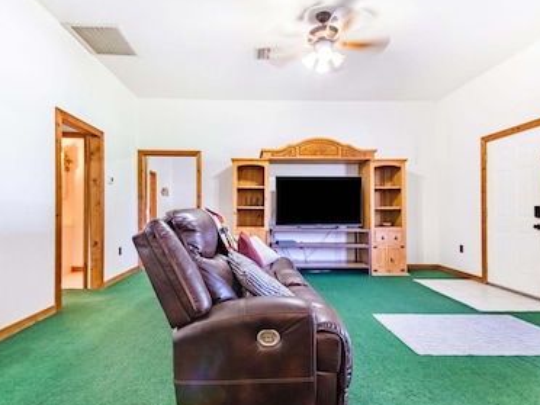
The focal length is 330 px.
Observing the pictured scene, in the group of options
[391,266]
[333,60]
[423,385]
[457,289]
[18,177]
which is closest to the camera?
[423,385]

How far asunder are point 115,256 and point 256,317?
3673 mm

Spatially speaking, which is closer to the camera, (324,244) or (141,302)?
(141,302)

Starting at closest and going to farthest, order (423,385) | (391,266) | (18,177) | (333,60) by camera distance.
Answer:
(423,385) < (18,177) < (333,60) < (391,266)

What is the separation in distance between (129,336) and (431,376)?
2.11 metres

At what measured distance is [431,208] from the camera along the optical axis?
558cm

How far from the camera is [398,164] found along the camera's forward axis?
5.21 m

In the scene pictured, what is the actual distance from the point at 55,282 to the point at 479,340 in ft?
11.9

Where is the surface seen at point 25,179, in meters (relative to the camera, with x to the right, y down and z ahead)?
(-2.03, -0.18, 2.64)

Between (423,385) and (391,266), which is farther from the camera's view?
(391,266)

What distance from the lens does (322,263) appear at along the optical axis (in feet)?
17.5

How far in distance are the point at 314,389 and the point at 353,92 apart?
455 centimetres

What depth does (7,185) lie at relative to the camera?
2.45 m

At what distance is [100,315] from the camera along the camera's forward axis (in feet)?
9.56

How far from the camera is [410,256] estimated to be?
556 cm

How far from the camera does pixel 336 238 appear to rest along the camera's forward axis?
547 centimetres

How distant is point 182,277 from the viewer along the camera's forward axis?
1358 mm

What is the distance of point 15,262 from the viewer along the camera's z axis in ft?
8.12

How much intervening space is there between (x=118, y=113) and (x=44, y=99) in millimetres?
1611

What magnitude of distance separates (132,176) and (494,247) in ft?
16.7

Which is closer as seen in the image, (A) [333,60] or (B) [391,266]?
(A) [333,60]

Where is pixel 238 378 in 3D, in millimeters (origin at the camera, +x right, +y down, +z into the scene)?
(-135, 737, 1319)

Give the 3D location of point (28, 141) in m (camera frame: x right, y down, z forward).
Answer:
(-2.02, -0.49, 2.68)
